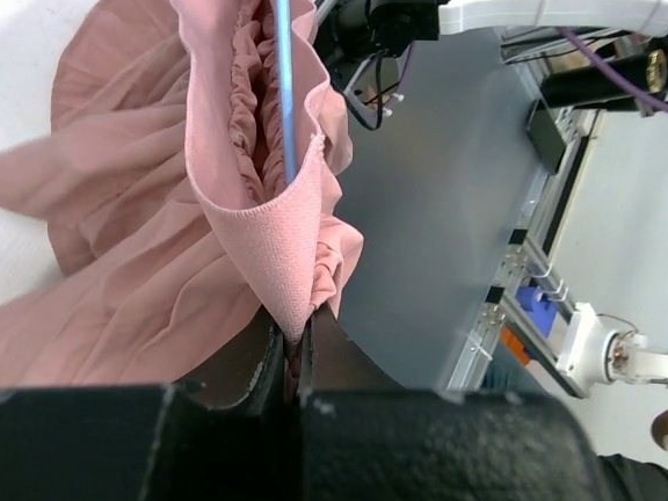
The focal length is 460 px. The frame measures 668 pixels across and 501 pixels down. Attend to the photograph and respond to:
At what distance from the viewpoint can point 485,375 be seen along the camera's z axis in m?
0.79

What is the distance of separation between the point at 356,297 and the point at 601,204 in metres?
2.37

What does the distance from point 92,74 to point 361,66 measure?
0.31 metres

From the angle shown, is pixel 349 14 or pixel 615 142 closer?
pixel 349 14

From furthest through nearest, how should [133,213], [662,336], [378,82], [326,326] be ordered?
[662,336] → [378,82] → [133,213] → [326,326]

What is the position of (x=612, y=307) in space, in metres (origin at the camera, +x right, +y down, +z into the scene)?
(1.300, 0.267, 2.158)

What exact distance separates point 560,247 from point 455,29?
2.36 meters

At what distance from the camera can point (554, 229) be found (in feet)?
8.36

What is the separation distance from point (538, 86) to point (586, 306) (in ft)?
1.45

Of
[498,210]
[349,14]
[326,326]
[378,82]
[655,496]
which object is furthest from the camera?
[655,496]

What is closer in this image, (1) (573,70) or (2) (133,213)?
(2) (133,213)

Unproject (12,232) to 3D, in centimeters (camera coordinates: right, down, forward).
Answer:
(-24.9, -1.4, 34.0)

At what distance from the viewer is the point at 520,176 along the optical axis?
81.7 cm

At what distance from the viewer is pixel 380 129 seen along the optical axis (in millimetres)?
587

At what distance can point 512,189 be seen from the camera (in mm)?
803

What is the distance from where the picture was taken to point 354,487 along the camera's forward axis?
0.03 m

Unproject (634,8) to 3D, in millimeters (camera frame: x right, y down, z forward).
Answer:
(246, -198, 375)

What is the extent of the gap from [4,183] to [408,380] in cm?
54.0

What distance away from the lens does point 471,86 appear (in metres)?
0.71

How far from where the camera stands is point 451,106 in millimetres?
678

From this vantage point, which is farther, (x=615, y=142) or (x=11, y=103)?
(x=615, y=142)

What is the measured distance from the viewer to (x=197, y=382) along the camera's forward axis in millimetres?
74

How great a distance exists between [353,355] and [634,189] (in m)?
2.79
